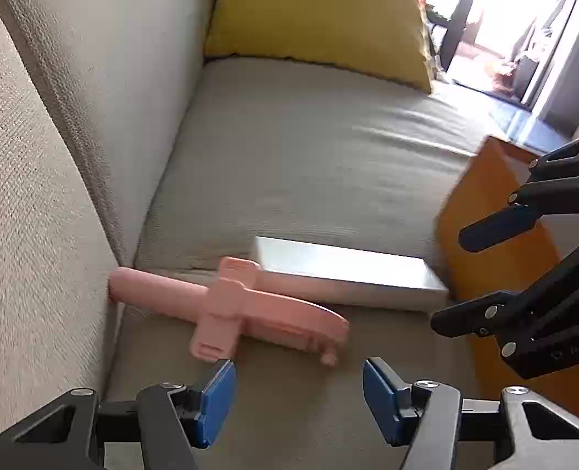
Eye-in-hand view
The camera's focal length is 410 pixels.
What's the camera depth reading for point (74, 181), in mm?
251

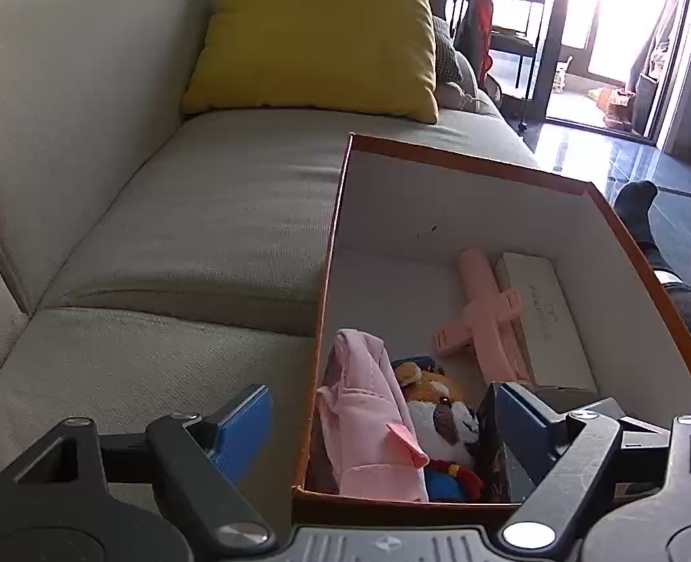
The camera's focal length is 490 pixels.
What's the camera depth reading for point (654, 335), in mm?
260

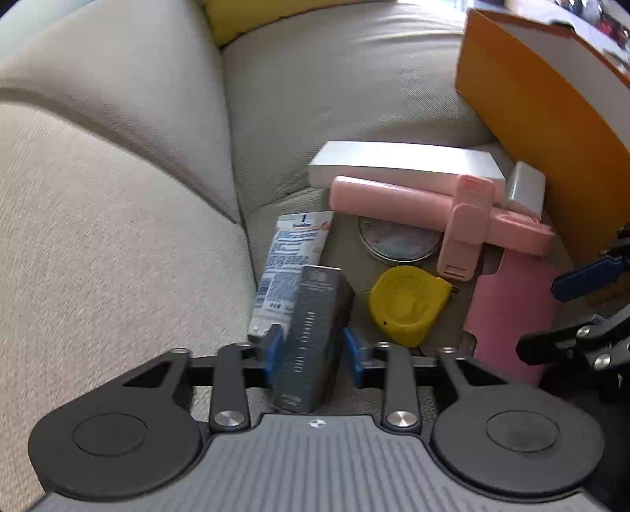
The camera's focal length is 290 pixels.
What's the camera depth reading for point (225, 340), in mm?
190

